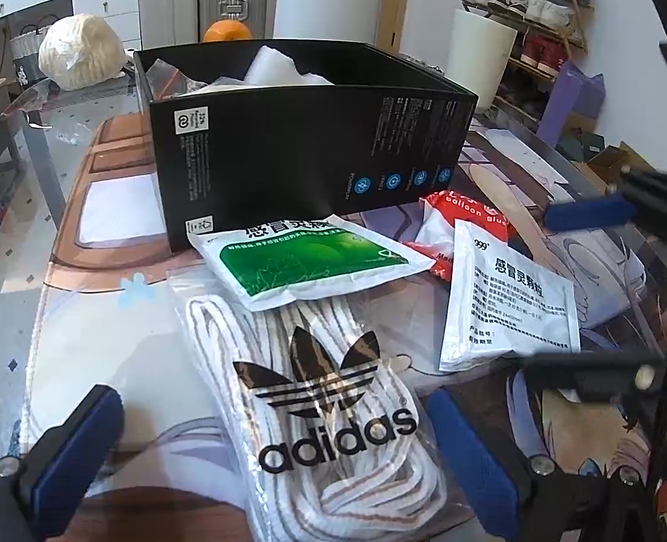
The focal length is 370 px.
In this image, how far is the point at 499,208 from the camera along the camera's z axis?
0.796 ft

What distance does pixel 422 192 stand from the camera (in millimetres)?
220

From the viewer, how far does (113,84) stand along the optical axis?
1.092 feet

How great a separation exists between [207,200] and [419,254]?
93 millimetres

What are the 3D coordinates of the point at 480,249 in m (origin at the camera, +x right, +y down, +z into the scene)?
(0.068, -0.010, 0.157)

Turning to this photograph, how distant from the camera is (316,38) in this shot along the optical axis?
39.0 centimetres

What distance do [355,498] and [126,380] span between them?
8.7 cm

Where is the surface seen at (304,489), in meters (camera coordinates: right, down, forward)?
(-0.006, 0.055, 0.080)

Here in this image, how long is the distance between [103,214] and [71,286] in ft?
0.177

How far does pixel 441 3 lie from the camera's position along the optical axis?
72.37 inches

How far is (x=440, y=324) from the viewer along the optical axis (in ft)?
0.512

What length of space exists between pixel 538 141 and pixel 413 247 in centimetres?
38.4

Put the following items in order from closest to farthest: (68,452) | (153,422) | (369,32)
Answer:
1. (68,452)
2. (153,422)
3. (369,32)

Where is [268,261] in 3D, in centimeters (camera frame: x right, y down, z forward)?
(-2.4, -0.4, 13.2)

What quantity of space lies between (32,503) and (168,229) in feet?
0.408

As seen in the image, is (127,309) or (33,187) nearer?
(127,309)

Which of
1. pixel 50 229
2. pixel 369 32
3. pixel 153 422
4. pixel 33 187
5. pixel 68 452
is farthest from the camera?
pixel 369 32

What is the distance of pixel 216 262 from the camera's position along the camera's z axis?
0.426 feet

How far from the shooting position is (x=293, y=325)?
11.4cm

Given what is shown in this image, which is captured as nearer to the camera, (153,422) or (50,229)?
(153,422)

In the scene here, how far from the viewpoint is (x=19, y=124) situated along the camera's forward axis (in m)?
0.253

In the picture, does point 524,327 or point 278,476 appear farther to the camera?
point 524,327

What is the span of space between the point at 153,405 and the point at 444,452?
96 mm
